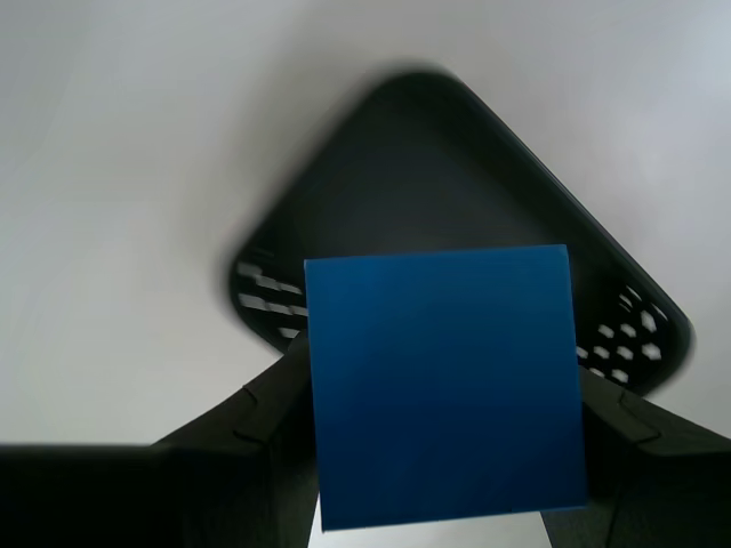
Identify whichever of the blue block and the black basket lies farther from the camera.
the black basket
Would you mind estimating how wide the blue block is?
4.1 cm
